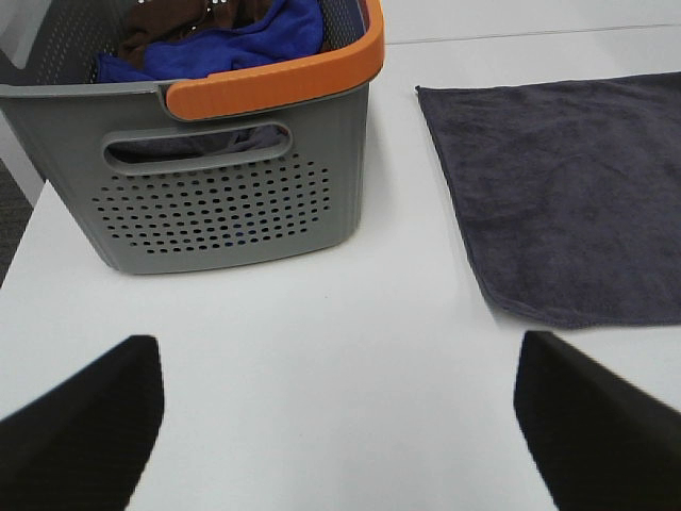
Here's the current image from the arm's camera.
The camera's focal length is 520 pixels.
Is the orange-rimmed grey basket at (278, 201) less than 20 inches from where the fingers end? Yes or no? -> Yes
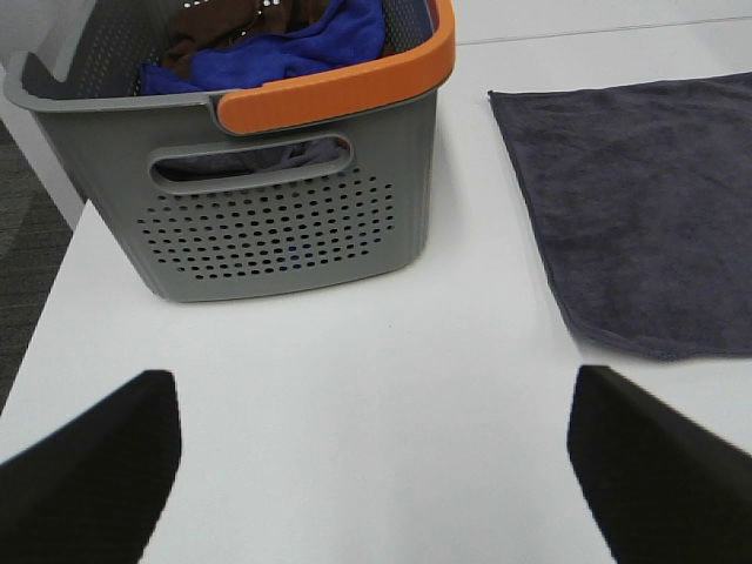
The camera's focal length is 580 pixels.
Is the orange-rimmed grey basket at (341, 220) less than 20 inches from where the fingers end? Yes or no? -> Yes
